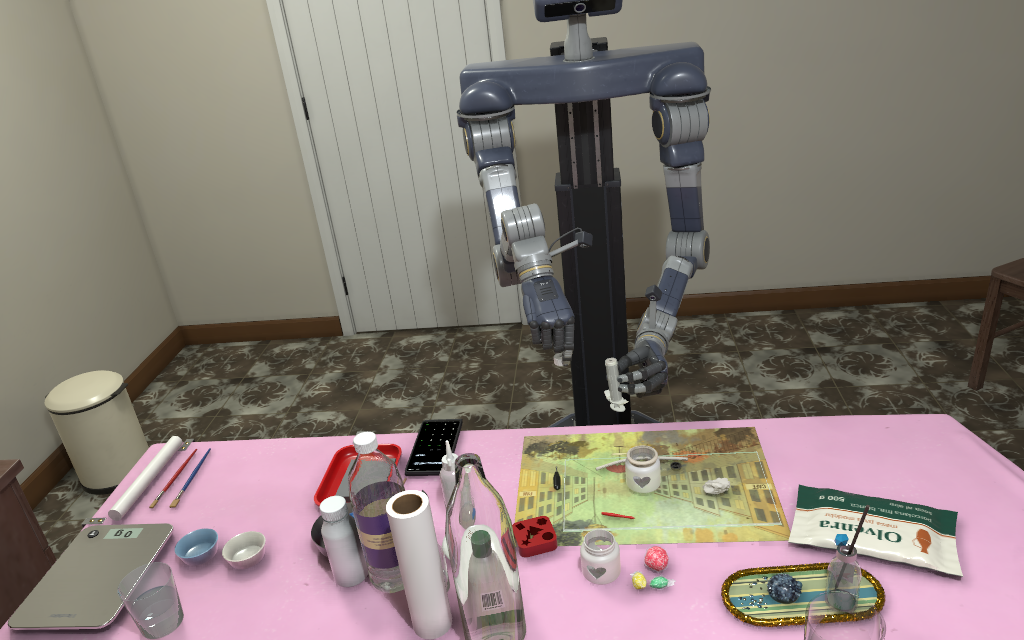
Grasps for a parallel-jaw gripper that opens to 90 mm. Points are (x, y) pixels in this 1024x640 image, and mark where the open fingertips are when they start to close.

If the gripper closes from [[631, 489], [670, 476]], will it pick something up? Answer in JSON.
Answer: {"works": false, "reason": "slips"}

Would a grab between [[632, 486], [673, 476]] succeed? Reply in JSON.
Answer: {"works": false, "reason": "slips"}

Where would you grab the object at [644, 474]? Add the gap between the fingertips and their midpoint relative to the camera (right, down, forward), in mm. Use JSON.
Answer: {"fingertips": [[620, 469], [665, 468]], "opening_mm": 74, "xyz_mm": [217, 248, 1291]}

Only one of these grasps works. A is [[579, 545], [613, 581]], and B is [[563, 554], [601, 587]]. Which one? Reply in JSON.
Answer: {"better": "A", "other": "slips"}

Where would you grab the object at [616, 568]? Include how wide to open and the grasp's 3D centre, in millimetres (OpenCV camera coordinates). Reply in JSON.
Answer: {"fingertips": [[571, 568], [632, 557]], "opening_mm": 89, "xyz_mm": [130, 350, 1120]}

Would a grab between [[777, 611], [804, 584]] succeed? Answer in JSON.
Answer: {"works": true}

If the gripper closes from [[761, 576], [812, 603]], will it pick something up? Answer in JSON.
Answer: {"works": true}

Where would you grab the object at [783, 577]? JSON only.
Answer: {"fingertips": [[759, 588], [809, 598]]}

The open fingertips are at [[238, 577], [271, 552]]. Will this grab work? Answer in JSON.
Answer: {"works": true}

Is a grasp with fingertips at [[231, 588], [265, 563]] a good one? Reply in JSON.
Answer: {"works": false, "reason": "finger_hits_object"}

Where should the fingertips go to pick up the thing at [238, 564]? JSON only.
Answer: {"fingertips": [[227, 580], [278, 551]]}

